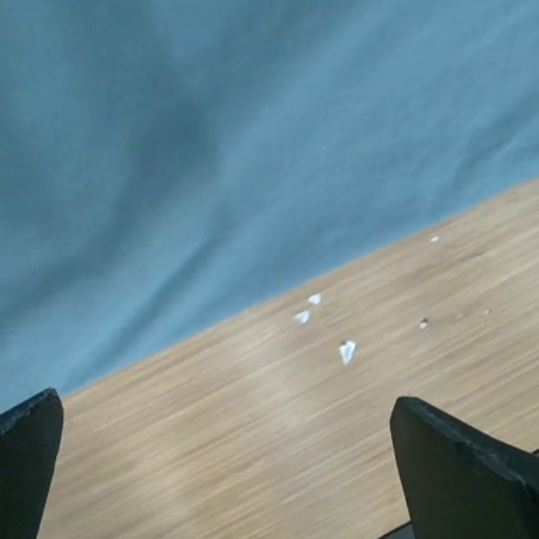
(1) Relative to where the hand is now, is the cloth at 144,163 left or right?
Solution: left
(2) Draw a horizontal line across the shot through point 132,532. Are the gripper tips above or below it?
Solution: above
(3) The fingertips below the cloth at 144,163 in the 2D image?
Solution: yes
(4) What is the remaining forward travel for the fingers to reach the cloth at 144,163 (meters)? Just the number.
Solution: 0.089
